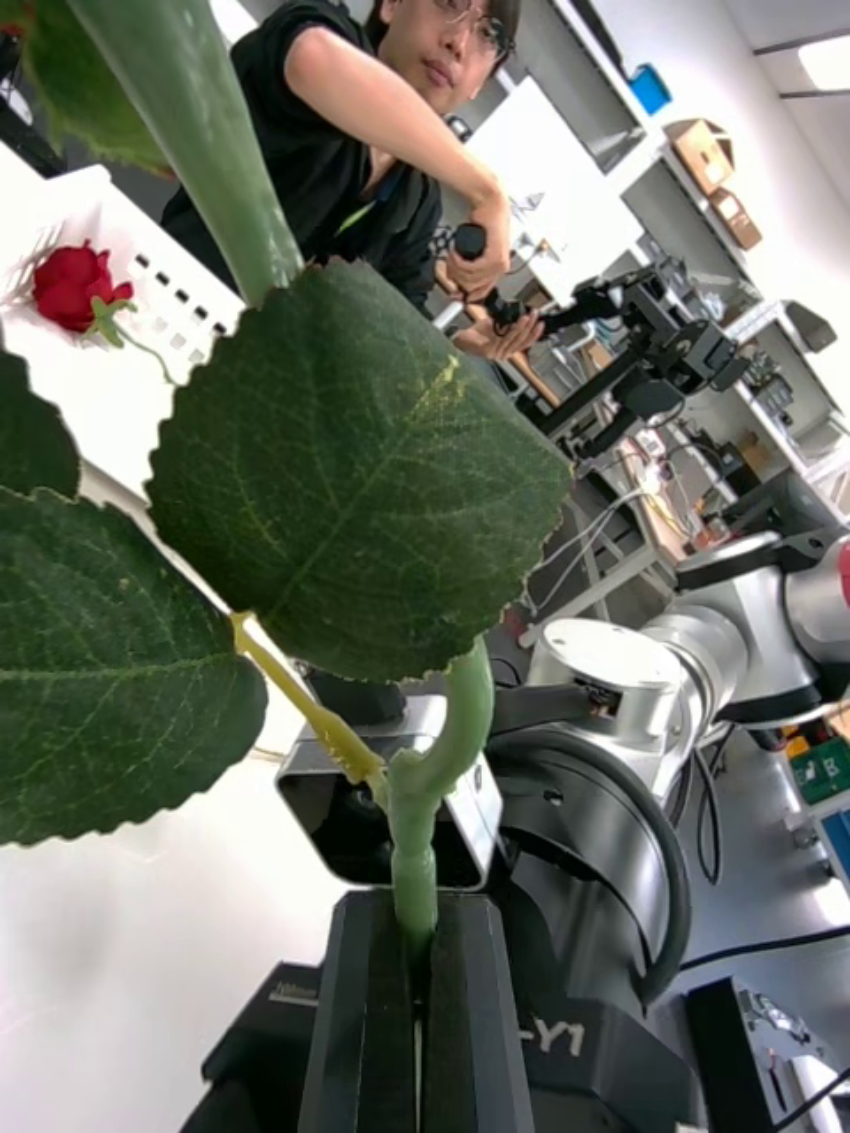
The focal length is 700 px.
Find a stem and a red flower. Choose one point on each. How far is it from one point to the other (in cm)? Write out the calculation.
Stem: pixel (417, 878), depth ≈ 10.5 cm
Red flower: pixel (66, 289), depth ≈ 64.0 cm
Offset across the image ≈ 45.0 cm
Depth offset = 64.0 - 10.5 = 53.5 cm
Straight-line distance = √(offset across the image² + depth offset²) = √(45.0² + 53.5²) = 69.9 cm
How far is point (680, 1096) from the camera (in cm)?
14.6
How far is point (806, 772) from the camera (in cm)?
451.0
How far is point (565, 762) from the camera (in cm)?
24.7
